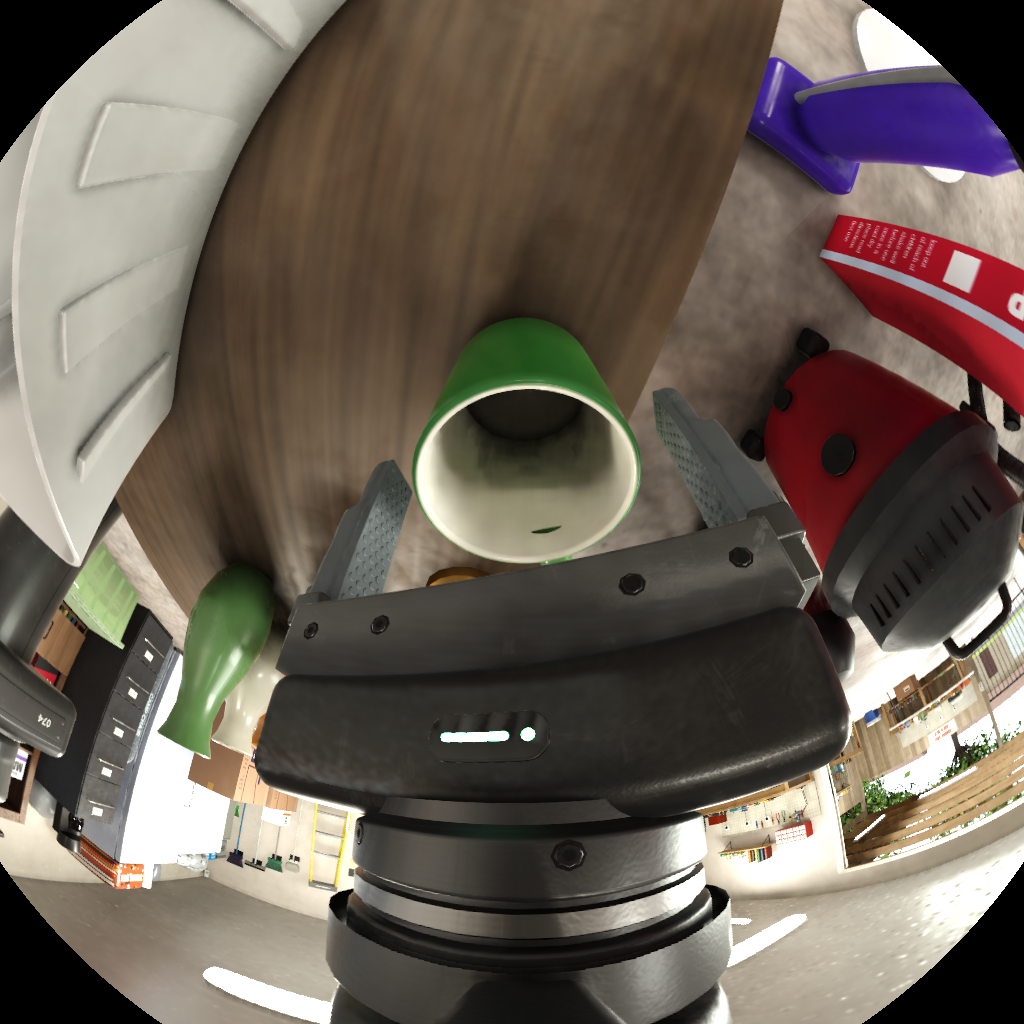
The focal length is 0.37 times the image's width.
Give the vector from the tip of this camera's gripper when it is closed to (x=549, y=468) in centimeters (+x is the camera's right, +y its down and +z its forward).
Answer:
(1.5, 0.6, 3.9)

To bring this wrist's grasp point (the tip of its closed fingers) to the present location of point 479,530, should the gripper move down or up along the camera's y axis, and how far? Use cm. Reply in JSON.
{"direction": "down", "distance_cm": 3.6}

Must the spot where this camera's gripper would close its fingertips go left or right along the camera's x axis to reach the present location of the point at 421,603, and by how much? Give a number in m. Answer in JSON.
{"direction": "left", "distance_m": 0.023}

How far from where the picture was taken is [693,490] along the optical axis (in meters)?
0.11

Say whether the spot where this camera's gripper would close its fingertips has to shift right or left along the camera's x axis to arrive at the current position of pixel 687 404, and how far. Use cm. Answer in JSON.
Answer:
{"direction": "right", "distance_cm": 5.8}

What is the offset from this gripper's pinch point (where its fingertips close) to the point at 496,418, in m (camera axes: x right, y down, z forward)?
(-0.013, -0.024, 0.054)

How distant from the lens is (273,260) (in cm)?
14.2

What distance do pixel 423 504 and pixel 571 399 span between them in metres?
0.11

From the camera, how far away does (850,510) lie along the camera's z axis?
1.329 feet

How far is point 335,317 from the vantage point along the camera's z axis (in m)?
0.17

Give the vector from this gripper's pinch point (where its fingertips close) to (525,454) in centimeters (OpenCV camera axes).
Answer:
(0.3, -0.3, 5.3)

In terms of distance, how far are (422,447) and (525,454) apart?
9.7 centimetres

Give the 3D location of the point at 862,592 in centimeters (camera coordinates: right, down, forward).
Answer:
(56.0, 12.9, 40.1)

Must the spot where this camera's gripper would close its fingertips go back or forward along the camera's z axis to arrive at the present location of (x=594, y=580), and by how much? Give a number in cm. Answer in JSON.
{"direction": "back", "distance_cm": 8.7}

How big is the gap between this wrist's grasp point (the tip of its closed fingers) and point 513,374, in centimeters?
5.0

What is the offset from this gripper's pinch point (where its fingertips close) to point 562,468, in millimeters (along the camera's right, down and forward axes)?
(21, 7, 34)

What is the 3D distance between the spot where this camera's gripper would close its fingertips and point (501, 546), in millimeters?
44

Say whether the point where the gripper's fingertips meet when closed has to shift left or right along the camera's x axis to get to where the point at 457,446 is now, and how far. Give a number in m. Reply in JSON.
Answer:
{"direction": "left", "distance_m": 0.030}

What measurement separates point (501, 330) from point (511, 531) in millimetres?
89

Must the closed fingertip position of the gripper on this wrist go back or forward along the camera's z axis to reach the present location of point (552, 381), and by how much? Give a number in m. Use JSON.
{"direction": "back", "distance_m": 0.051}
